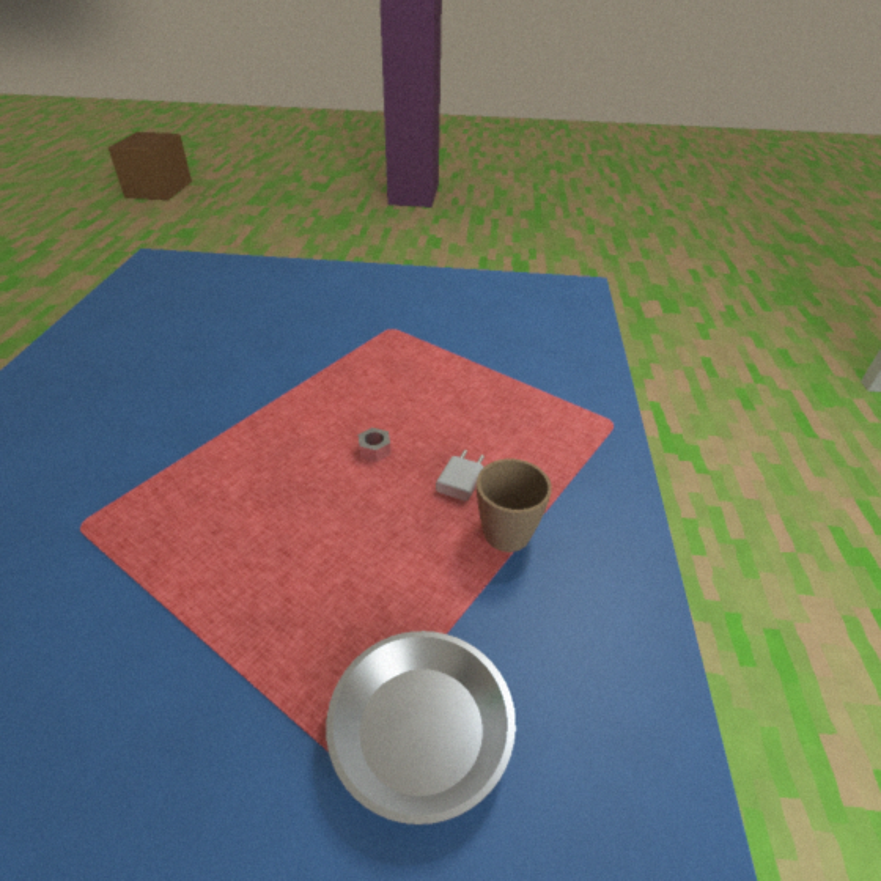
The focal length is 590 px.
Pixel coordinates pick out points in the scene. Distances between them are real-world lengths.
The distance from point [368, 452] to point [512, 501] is 16 cm.
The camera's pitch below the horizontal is 42°.
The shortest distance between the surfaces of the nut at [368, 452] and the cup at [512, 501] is 13 cm.
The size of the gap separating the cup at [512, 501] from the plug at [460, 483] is 3 cm.
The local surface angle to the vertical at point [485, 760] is 42°.
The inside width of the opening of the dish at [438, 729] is 12 cm.
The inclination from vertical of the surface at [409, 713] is 90°.
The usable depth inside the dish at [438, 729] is 2 cm.
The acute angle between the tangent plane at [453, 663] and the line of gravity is 42°.
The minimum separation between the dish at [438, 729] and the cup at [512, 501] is 10 cm.
